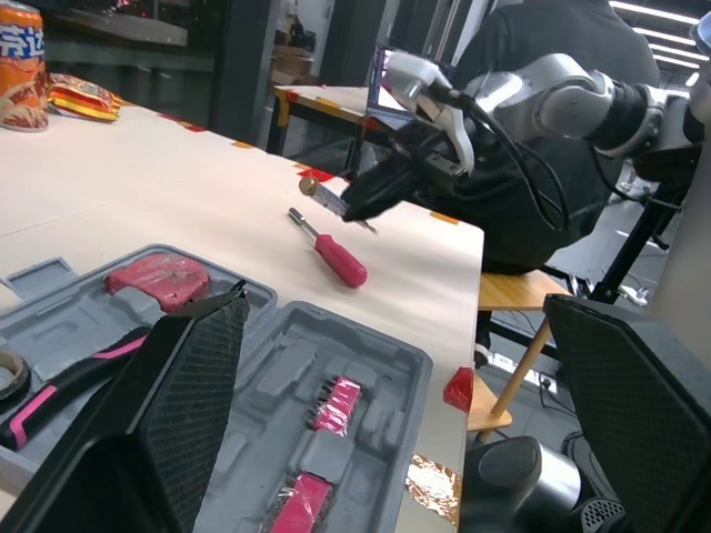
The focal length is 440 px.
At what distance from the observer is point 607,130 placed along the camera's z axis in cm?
38.1

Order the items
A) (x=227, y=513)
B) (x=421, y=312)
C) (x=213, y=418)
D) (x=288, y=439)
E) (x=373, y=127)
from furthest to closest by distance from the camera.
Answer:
(x=373, y=127), (x=421, y=312), (x=288, y=439), (x=227, y=513), (x=213, y=418)

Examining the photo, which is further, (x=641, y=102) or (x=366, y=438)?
(x=641, y=102)

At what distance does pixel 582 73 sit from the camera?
364 mm

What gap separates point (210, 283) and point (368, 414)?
0.163 meters

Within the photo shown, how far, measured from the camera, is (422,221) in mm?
653

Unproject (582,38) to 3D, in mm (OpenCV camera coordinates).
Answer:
(444, -450, 867)

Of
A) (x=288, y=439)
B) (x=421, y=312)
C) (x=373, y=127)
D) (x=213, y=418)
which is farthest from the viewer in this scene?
(x=373, y=127)

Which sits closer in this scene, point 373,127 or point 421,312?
point 421,312

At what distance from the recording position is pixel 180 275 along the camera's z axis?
0.327 metres

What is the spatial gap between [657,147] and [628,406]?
0.386 metres

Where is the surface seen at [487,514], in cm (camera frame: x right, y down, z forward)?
(11.0, 21.6, 37.3)

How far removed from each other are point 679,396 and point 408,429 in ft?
0.711

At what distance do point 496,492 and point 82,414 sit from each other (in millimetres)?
397

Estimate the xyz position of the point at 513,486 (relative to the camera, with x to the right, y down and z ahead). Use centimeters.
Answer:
(13.1, 19.0, 36.9)

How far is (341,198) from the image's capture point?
1.180 feet

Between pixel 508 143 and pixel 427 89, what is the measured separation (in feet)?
0.261

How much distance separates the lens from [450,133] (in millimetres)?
332

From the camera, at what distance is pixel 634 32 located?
89.7 centimetres

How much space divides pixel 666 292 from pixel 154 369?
30.8cm

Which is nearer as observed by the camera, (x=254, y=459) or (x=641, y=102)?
(x=254, y=459)

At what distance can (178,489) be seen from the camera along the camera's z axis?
0.212 ft

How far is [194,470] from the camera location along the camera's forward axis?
0.070 metres
